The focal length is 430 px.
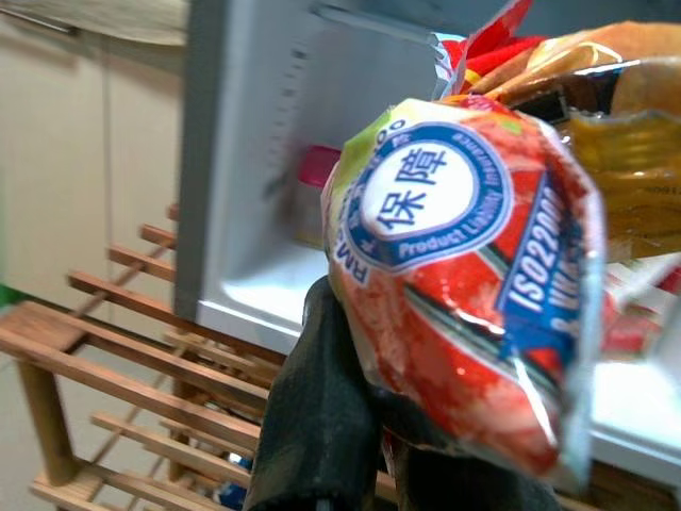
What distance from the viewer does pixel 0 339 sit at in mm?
278

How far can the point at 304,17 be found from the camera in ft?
0.890

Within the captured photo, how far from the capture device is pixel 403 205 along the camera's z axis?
60mm

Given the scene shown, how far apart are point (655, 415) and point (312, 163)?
1.038ft

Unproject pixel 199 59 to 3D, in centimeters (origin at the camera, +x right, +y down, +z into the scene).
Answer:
(-7.5, -10.0, 22.8)

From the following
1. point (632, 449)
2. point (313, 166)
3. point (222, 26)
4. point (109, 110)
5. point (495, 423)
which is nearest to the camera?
point (495, 423)

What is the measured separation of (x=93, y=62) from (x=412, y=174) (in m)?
0.828

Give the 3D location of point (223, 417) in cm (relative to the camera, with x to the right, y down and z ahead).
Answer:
(-7.4, 10.7, 27.2)

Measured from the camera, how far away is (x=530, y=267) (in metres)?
0.060

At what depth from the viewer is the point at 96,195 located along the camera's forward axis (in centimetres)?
83.4

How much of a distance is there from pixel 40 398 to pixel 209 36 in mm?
281

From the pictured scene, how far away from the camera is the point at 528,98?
0.065m

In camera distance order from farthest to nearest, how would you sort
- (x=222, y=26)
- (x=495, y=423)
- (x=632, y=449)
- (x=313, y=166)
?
(x=313, y=166) > (x=632, y=449) > (x=222, y=26) > (x=495, y=423)

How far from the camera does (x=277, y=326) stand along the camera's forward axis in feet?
1.002

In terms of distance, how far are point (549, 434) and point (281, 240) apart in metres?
0.313

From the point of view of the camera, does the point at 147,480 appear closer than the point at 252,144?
No

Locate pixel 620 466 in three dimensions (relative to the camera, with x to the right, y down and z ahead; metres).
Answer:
(0.186, 0.145, 0.287)

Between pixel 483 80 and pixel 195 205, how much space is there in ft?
0.757

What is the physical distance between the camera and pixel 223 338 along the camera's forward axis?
0.321 meters

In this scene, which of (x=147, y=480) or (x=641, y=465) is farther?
(x=147, y=480)

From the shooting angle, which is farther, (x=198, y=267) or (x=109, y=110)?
(x=109, y=110)

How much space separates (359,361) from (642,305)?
328mm

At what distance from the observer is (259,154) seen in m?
0.278
